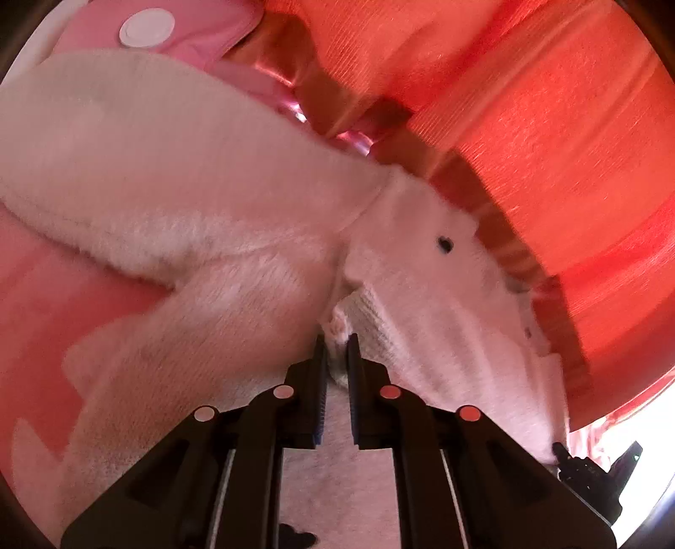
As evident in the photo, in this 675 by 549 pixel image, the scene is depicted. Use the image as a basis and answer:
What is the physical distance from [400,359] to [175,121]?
0.730 ft

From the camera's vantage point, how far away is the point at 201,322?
9.4 centimetres

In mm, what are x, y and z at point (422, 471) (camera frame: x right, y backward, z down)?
(19, -43, 43)

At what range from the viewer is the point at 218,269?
0.350ft

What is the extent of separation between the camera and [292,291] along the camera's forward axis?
0.123m

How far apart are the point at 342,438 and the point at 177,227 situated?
0.396 ft

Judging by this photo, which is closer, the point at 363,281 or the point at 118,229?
the point at 118,229

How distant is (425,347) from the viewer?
0.479 feet

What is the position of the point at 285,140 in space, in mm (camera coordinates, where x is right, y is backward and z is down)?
(-44, -193, -115)

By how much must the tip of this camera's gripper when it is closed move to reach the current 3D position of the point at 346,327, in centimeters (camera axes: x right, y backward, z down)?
(0.4, 1.2, -1.2)

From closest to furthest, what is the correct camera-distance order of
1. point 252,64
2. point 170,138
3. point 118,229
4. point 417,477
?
point 417,477
point 118,229
point 170,138
point 252,64

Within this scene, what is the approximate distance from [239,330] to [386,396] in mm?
65

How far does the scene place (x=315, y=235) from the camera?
15.1 cm

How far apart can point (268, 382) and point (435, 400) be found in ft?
0.316

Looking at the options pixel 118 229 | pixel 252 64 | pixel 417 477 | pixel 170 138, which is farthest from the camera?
pixel 252 64

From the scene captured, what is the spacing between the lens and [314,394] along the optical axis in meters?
0.075

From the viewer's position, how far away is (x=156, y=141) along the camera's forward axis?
0.122 m

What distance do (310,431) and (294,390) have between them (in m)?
0.015

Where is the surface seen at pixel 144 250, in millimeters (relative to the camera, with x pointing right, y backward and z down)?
(-83, -88, -12)

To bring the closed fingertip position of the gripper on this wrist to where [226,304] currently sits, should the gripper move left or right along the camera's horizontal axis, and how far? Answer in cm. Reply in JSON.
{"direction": "left", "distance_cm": 4.7}

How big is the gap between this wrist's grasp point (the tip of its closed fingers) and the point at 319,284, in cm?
3.3

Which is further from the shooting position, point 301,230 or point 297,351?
point 301,230

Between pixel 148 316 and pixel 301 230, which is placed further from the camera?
pixel 301 230

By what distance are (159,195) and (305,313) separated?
0.096 meters

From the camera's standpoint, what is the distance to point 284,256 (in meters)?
0.130

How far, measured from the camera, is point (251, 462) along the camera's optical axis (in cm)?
4.7

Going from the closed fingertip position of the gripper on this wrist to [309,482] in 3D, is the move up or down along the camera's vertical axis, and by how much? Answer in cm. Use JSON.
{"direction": "down", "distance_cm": 5.2}
